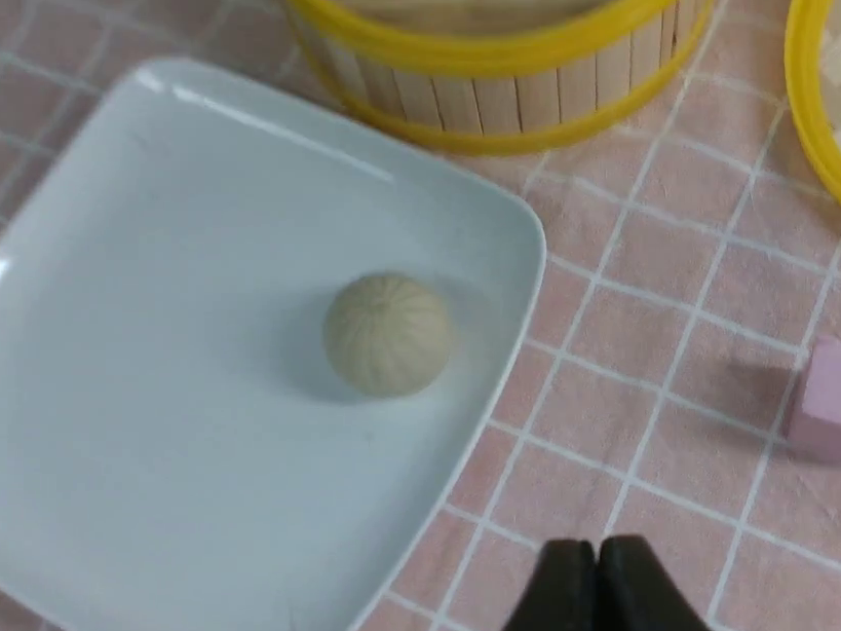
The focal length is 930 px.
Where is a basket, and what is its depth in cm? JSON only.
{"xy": [485, 66], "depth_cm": 40.2}
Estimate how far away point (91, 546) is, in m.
0.386
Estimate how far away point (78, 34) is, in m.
0.510
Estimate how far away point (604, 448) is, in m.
0.393
